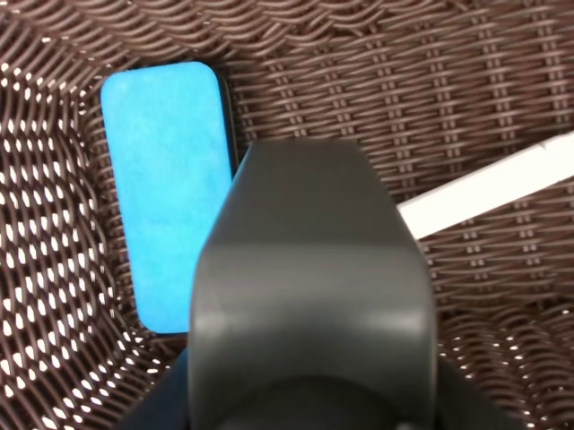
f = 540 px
Of the dark green bottle at (314, 287) and the blue eraser at (166, 225), the camera is farther from the blue eraser.
The spot at (135, 242) has a depth from the camera of 22.6 cm.
The spot at (497, 48) is at a depth of 20.4 cm.
